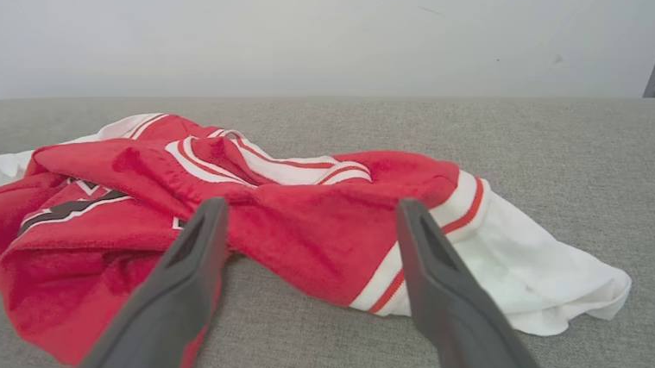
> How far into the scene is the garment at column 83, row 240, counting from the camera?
18.8 cm
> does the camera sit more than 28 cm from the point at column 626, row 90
Yes
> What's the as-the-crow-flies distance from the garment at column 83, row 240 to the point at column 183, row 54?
46.1 cm
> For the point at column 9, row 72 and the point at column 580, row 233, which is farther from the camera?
The point at column 9, row 72
